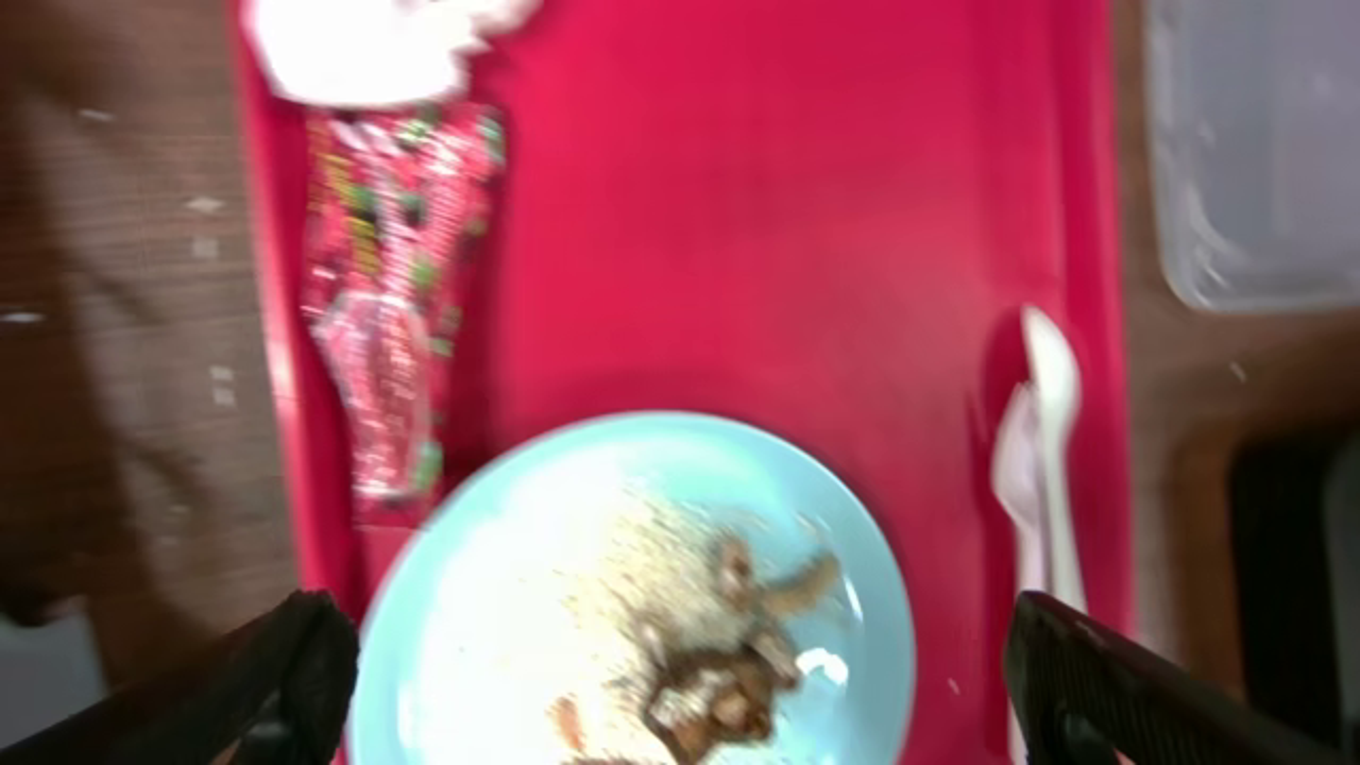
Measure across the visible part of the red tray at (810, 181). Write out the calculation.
Actual span ≈ 25.2 cm
Opposite edges: (457, 381), (1123, 381)
Span in the image = 1123 - 457 = 666 px
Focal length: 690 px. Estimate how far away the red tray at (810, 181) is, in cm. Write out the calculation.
Depth = focal length * actual span / span in the image = 690 * 25.2 / 666 = 26.1 cm
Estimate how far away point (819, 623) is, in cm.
25.3
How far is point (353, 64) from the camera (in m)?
0.190
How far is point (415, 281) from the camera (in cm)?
21.4
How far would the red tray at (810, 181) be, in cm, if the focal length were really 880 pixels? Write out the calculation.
Depth = focal length * actual span / span in the image = 880 * 25.2 / 666 = 33.3 cm
